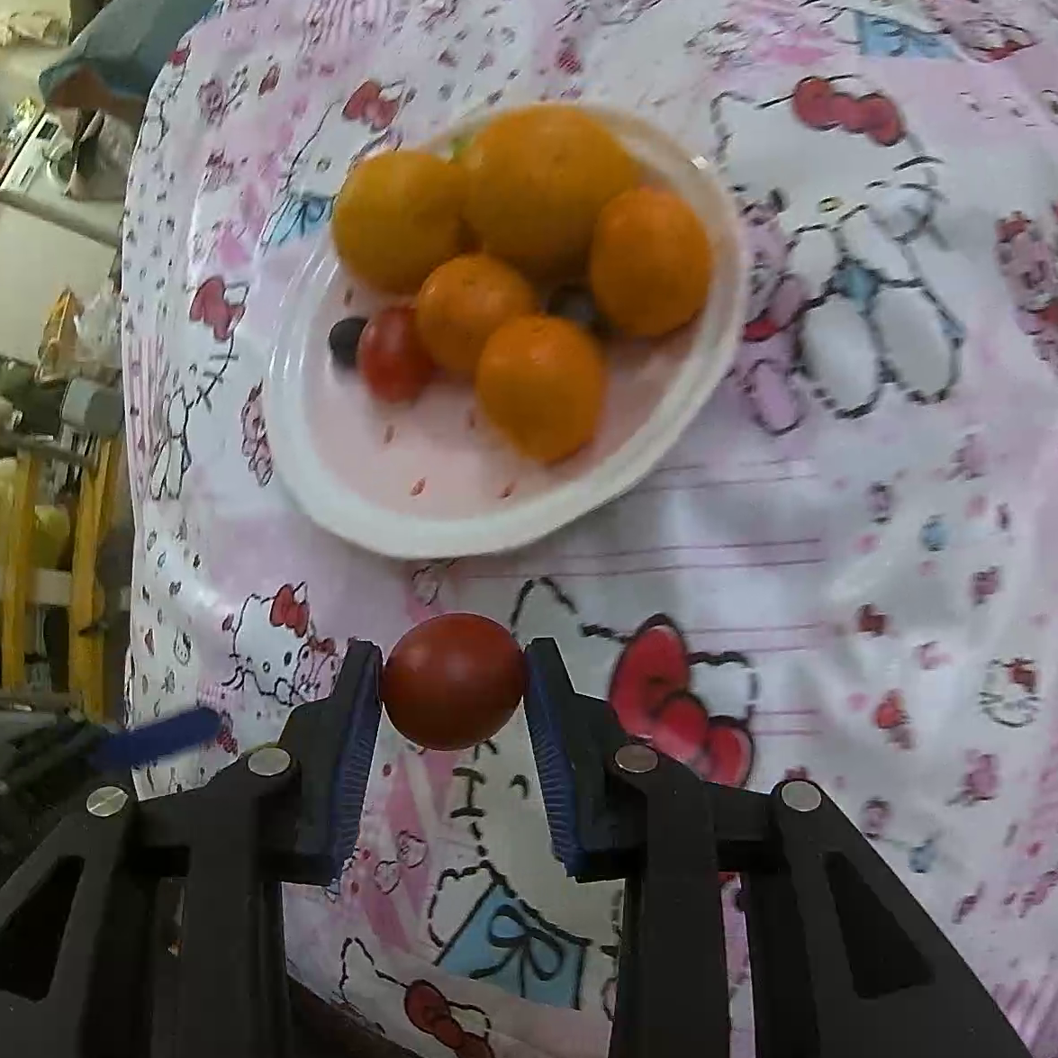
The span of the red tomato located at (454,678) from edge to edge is 3 cm.
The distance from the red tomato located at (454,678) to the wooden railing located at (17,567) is 164 cm.
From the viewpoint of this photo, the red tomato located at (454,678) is 11 cm away.
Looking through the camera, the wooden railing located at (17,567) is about 120 cm away.
